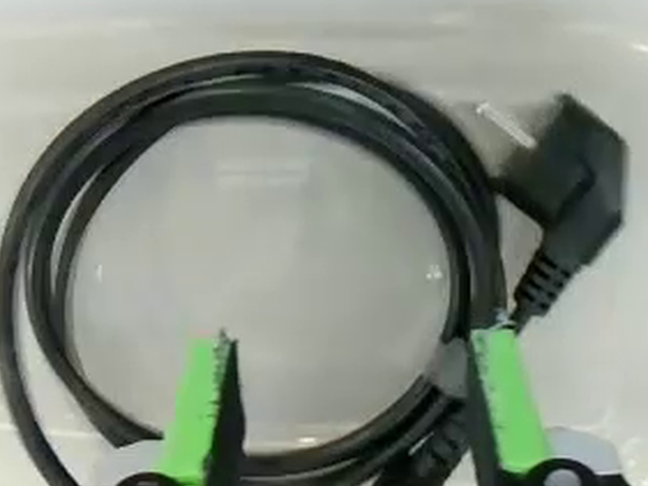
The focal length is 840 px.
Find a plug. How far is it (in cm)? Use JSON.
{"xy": [568, 180], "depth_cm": 23.3}
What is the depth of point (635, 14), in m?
0.252
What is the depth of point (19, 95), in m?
0.266
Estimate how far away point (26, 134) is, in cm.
26.8
